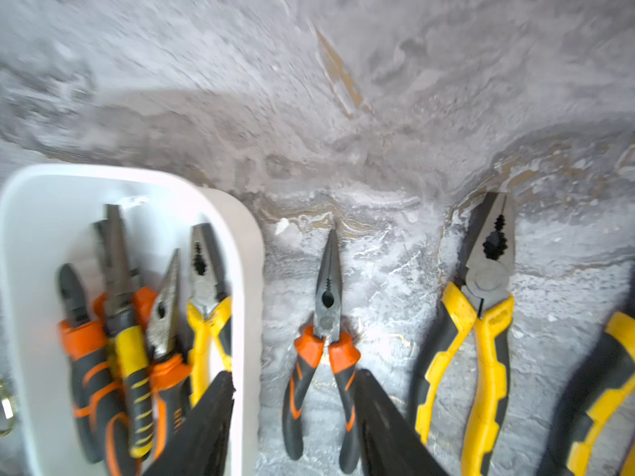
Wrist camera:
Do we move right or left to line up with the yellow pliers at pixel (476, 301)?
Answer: Right
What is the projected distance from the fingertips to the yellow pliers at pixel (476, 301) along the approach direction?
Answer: Approximately 6 cm
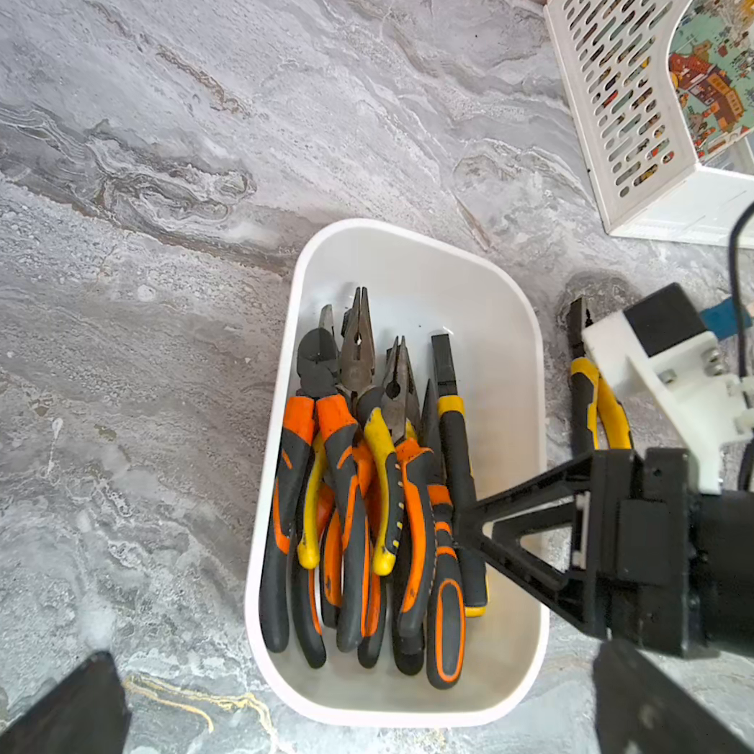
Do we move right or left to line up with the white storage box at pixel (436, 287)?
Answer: Right
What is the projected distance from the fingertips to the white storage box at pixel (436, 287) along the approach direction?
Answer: Approximately 24 cm
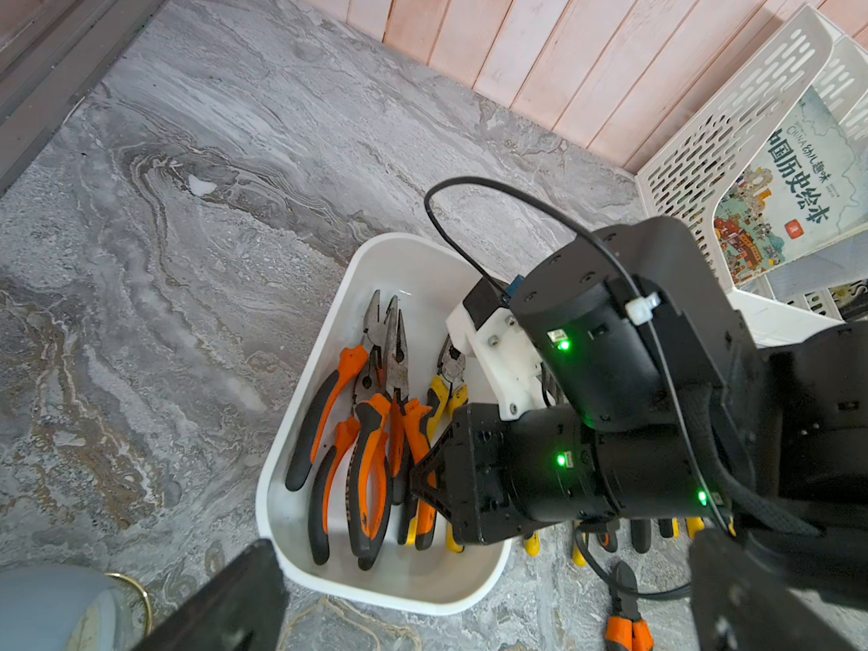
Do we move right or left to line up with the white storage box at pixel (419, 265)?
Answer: Left
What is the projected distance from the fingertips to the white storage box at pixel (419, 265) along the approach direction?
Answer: Approximately 30 cm
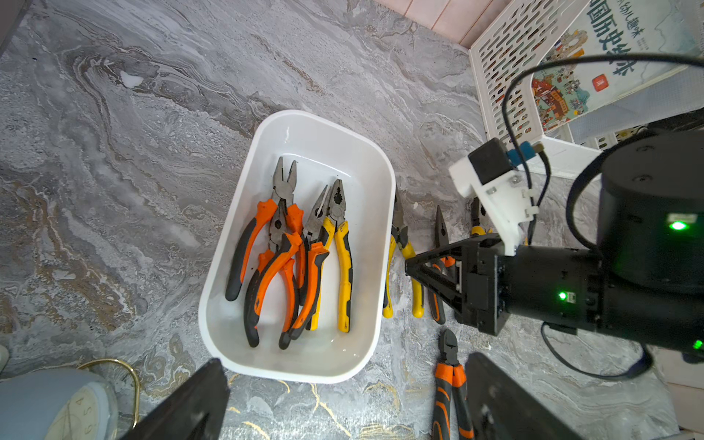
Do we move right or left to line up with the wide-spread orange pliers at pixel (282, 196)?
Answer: Left
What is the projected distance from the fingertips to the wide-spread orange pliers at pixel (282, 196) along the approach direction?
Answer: Approximately 20 cm
